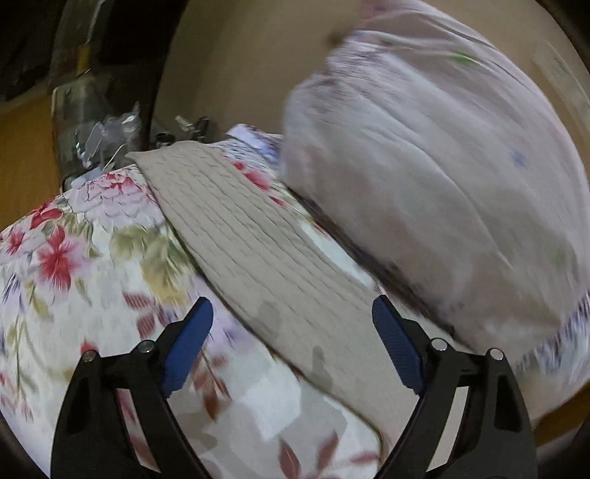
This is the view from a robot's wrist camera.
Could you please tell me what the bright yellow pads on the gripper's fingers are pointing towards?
The pads are actually blue, and they point towards the beige cloth and the fabric around it.
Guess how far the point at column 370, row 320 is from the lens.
19.7 centimetres
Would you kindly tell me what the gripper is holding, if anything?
The gripper's fingers are open and do not appear to be holding anything.
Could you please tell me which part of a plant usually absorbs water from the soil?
The roots
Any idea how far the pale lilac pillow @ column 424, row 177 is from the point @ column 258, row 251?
16.2 centimetres
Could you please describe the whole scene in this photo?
A strip of beige cloth lies across a white surface with a floral pattern, and a large, pale, puffy object rests on the right. A clear container with some crumpled, see-through material is at the upper left. Two black gripper fingers with blue pads reach in from the bottom.
